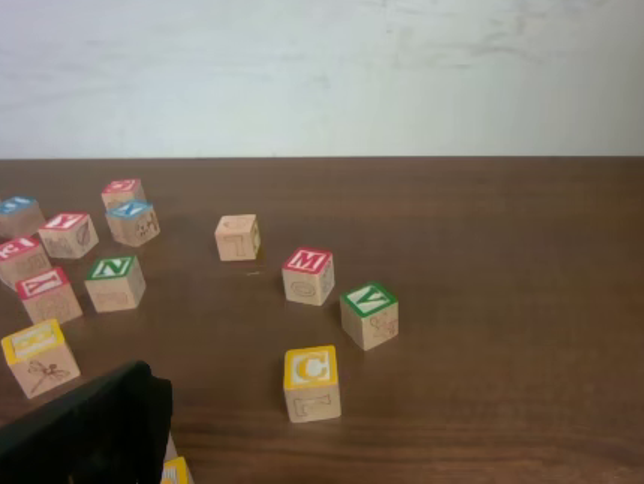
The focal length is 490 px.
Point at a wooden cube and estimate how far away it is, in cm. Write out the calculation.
Position in the image: (313, 402)
Edge pixels: (307, 347), (315, 420)
Size in the image = sqrt((315 - 307)^2 + (420 - 347)^2) = 73 px
Physical size: about 4.2 cm
Depth = focal length * physical size / size in the image = 490 * 4.2 / 73 = 28.2 cm
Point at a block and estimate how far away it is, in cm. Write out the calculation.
Position in the image: (310, 268)
Edge pixels: (308, 249), (308, 303)
Size in the image = 303 - 249 = 54 px
Physical size: about 4.2 cm
Depth = focal length * physical size / size in the image = 490 * 4.2 / 54 = 38.1 cm
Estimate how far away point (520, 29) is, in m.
0.549
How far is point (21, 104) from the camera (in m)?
0.596
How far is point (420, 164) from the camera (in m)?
0.611
